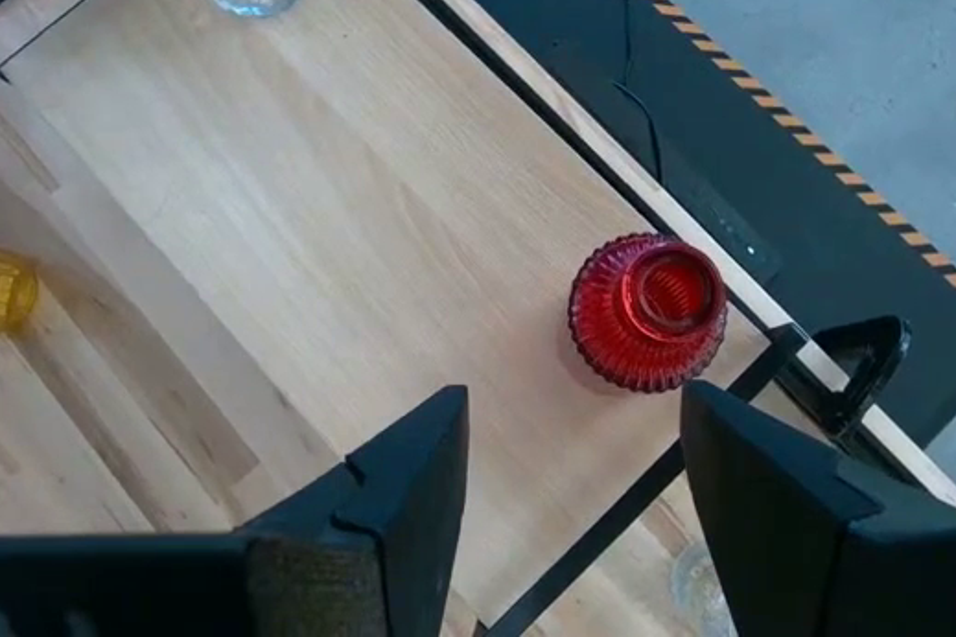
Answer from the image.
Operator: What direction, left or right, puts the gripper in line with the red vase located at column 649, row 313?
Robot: right
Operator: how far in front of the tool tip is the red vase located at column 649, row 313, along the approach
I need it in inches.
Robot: approx. 3.0 in
